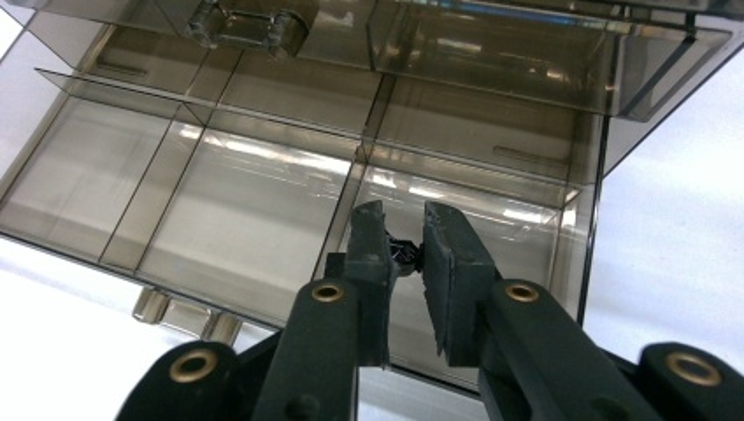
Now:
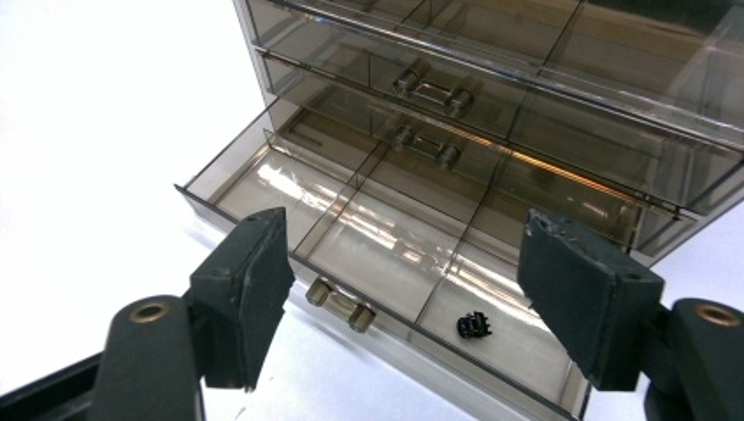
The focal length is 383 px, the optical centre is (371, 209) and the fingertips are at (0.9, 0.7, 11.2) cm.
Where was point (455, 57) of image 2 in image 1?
out of view
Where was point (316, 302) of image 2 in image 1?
[151, 320]
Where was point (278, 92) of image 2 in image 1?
[30, 2]
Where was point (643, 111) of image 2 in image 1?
out of view
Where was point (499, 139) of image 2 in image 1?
out of view
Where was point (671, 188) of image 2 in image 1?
out of view
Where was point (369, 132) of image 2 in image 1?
[172, 29]
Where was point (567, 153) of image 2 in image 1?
out of view
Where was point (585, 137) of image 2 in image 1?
out of view
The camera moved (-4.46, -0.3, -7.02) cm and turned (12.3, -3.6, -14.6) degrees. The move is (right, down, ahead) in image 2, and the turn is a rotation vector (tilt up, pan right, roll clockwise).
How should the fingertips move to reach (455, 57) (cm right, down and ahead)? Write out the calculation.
Same point in image 1: out of view, so can't triangulate
Estimated depth ≈ 15.0 cm
Right of the camera = (x - centre x) * depth / focal length = (455 - 371) * 15.0 / 383 = 3.3 cm
Down from the camera = (y - centre y) * depth / focal length = (57 - 209) * 15.0 / 383 = -6.0 cm
Offset = (right, down, depth) - fingertips = (3.3, -6.0, 15.0) - (0.9, 0.7, 11.2) = (2.4, -6.7, 3.8) cm
Is that point where the fingertips would close? no
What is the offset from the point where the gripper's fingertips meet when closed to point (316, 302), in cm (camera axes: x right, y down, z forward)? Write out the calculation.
Same point in image 1: (151, 320)
Lens distortion: small
Without the rotation = (151, 320) rotated by (-12.3, 3.6, 14.6) degrees = (136, 349)
Parallax in x = 136 - 316 = -180 px
Pixels from centre = 136 - 371 = -235 px
Depth = (focal length * move right - pixels from centre * move ahead) / parallax = (383 * (-4.46) - (-235) * (-7.02)) / (-180) = (-1708.18 - 1649.7) / (-180) = -3357.88 / (-180) = 18.7 cm
Right of the camera = (x - centre x) * depth / focal length = (316 - 371) * 18.7 / 383 = -2.7 cm
Down from the camera = (y - centre y) * depth / focal length = (302 - 209) * 18.7 / 383 = 4.5 cm
Offset = (right, down, depth) - fingertips = (-2.7, 4.5, 18.7) - (0.9, 0.7, 11.2) = (-3.6, 3.8, 7.5) cm
Is that point where the fingertips would close? no
